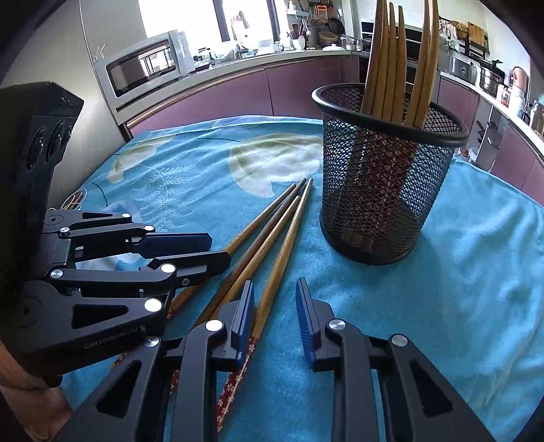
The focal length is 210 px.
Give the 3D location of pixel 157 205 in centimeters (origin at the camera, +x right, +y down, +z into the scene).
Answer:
(-12.9, -3.3, 20.8)

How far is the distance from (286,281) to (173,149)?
0.292m

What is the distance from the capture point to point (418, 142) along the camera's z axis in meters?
0.059

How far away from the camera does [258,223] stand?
0.546ft

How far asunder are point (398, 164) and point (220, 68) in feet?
2.947

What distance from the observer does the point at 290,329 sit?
4.51 inches

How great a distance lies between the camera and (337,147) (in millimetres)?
96

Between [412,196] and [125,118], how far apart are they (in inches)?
29.05

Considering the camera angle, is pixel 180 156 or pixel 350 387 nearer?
pixel 350 387

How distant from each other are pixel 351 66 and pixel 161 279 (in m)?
2.363

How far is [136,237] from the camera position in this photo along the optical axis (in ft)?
0.387

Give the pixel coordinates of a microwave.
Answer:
[146,65]

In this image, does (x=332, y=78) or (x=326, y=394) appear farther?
(x=332, y=78)

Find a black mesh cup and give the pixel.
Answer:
(381, 190)

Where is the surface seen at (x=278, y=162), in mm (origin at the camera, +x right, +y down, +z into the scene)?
(7, -81, 221)

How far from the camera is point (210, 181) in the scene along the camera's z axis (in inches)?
8.60

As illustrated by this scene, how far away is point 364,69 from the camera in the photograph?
1.435 m

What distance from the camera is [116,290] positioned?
0.239 ft

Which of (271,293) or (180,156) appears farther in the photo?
(180,156)
